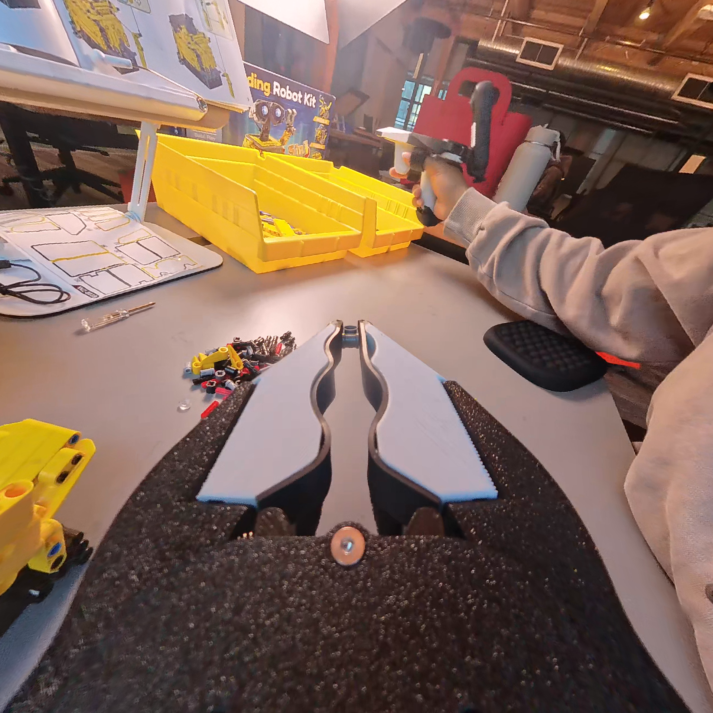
**Question:** Work out how far the spot at (377, 274) is from the camera's viewpoint. Use a full sentence.
**Answer:** From the lens, the spot at (377, 274) is about 0.514 m away.

**Question:** camera distance: the spot at (622, 48) less than the spot at (558, 175)?
**Answer:** No.

**Question:** Pick the nearer of the spot at (552, 295) and the spot at (573, 232). Use a full sentence.
**Answer:** Comparing how far the spot at (552, 295) and the spot at (573, 232) are from the camera, the nearer is the spot at (552, 295).

**Question:** At what distance from the camera does the spot at (322, 17) appear? Use a full sentence.
**Answer:** The range from the camera to the spot at (322, 17) is 0.573 m.

**Question:** Checking: how far is the spot at (645, 395) from my camera right now? Use a full sentence.
**Answer:** The camera is separated from the spot at (645, 395) by 1.711 m.

**Question:** Straight-line distance, the spot at (322, 17) to the spot at (622, 48)? Use a full sentence.
**Answer:** The distance of the spot at (322, 17) from the spot at (622, 48) is about 6.756 m.

